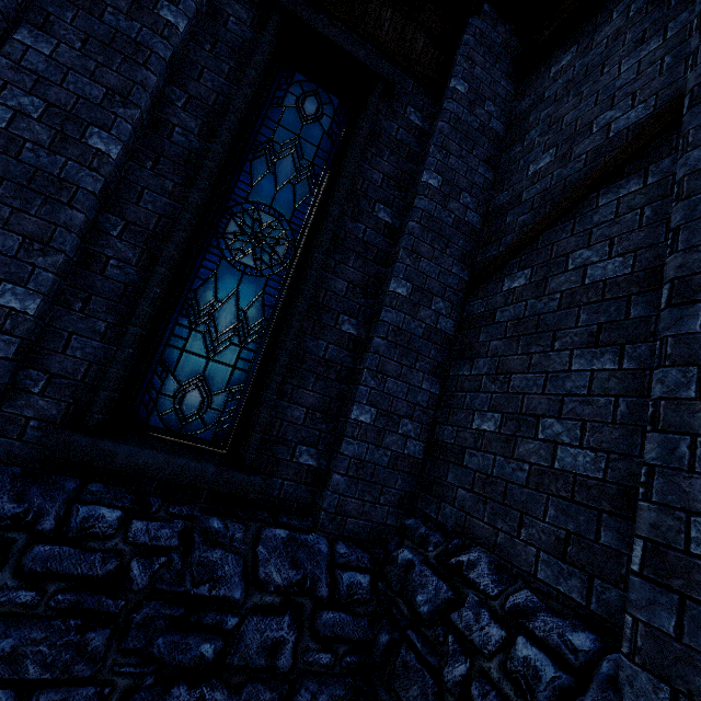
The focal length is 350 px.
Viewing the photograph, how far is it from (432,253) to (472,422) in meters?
2.01

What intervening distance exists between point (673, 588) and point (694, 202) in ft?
7.12

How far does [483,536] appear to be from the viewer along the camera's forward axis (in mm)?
2996

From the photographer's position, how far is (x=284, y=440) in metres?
3.63

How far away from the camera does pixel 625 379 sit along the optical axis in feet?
7.93

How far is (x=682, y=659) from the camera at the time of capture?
1.53 m

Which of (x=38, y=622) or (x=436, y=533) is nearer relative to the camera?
(x=38, y=622)

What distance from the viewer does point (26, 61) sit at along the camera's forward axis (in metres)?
2.85

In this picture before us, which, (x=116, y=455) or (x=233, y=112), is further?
(x=233, y=112)

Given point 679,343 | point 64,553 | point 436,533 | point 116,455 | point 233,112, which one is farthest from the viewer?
point 233,112

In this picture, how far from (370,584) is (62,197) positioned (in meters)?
4.26

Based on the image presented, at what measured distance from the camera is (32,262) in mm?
2744

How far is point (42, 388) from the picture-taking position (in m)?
2.92

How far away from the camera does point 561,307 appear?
3.11m

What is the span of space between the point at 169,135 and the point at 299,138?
152 centimetres

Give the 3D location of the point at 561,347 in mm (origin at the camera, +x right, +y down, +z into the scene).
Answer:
(1785, -23, 2967)

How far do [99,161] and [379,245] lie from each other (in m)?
2.83

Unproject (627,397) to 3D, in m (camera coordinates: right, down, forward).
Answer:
(1.87, 0.32, 2.37)

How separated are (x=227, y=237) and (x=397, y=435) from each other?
9.44 ft

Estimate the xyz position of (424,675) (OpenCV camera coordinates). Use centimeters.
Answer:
(51, 225, 243)

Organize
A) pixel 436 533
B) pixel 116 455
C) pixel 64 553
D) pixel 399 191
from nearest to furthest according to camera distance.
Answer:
pixel 64 553 → pixel 116 455 → pixel 436 533 → pixel 399 191

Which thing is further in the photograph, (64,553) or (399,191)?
(399,191)

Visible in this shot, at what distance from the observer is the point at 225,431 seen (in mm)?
3701
